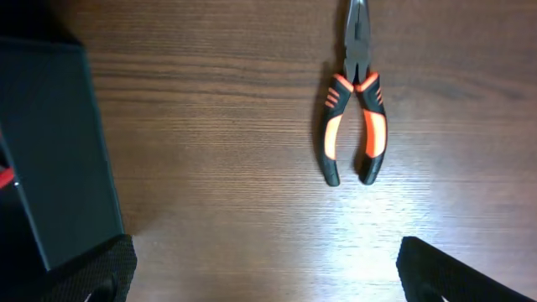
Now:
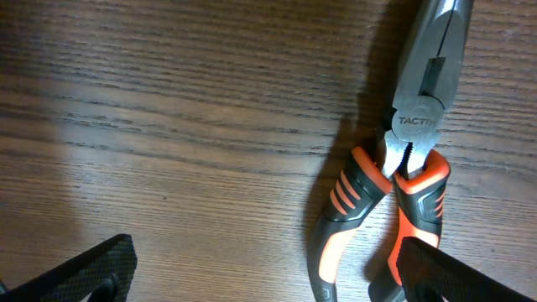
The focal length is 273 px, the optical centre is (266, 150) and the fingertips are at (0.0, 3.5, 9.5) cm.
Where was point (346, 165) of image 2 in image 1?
[330, 83]
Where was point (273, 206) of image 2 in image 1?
[294, 120]
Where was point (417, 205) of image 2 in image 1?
[367, 97]
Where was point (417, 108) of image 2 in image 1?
[356, 46]
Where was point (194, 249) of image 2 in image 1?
[248, 159]
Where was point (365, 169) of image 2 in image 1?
[338, 78]
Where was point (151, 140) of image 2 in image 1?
[229, 84]
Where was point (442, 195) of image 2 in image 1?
[379, 89]
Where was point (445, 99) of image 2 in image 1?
[366, 40]
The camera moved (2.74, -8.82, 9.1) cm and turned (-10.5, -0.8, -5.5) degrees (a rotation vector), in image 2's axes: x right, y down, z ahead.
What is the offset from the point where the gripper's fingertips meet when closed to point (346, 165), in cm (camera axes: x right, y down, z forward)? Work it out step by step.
In image 1: (330, 83)
Lens distortion: small
With the camera's turn undone = (330, 83) rotated by (10.5, 0.8, 5.5) degrees = (347, 34)
Parallax in y = 34 − 165 = -131 px
Pixels from centre = 34 − 150 = -116 px
Depth = (focal length × move down − pixels from centre × move ahead) / parallax = (273 × (-8.82) − (-116) × 9.1) / (-131) = (-2407.86 − (-1055.6)) / (-131) = -1352.26 / (-131) = 10.3 cm
Right of the camera = (x − centre x) × depth / focal length = (346 − 266) × 10.3 / 273 = 3.0 cm
Down from the camera = (y − centre y) × depth / focal length = (165 − 150) × 10.3 / 273 = 0.6 cm
Offset = (right, down, depth) − fingertips = (3.0, 0.6, 10.3) − (0.0, 3.5, 9.5) = (3.0, -2.9, 0.8) cm
Would closing now pinch that exact spot? no
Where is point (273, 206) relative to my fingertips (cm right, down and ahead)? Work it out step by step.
In image 1: (294, 120)
Lens distortion: small
With the camera's turn undone = (294, 120) rotated by (10.5, 0.8, 5.5) degrees = (304, 71)
Parallax in y = 71 − 206 = -135 px
Pixels from centre = 71 − 150 = -79 px
Depth = (focal length × move down − pixels from centre × move ahead) / parallax = (273 × (-8.82) − (-79) × 9.1) / (-135) = (-2407.86 − (-718.9)) / (-135) = -1688.96 / (-135) = 12.5 cm
Right of the camera = (x − centre x) × depth / focal length = (273 − 266) × 12.5 / 273 = 0.3 cm
Down from the camera = (y − centre y) × depth / focal length = (206 − 150) × 12.5 / 273 = 2.6 cm
Offset = (right, down, depth) − fingertips = (0.3, 2.6, 12.5) − (0.0, 3.5, 9.5) = (0.3, -0.9, 3.0) cm
Would closing now pinch that exact spot? no
